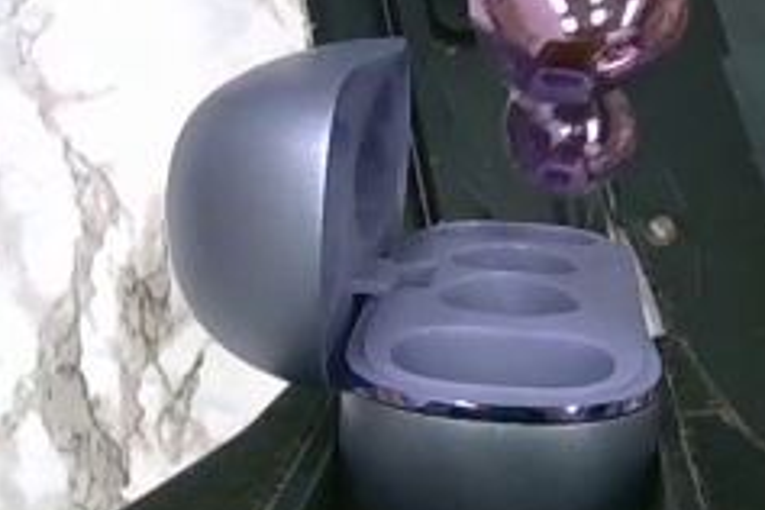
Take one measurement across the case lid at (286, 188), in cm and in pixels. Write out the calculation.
Real span ~ 2.7 cm
Opposite edges: (266, 370), (302, 52)
Span in pixels = sqrt((302 - 266)**2 + (370 - 52)**2) = 320 px
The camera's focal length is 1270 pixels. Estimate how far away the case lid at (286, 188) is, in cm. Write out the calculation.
Depth = focal length * real span / span in pixels = 1270 * 2.7 / 320 = 10.7 cm
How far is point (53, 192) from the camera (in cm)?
38.6
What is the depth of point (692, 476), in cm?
10.0
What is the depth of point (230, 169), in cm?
9.9
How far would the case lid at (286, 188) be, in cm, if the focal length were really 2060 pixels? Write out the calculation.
Depth = focal length * real span / span in pixels = 2060 * 2.7 / 320 = 17.4 cm
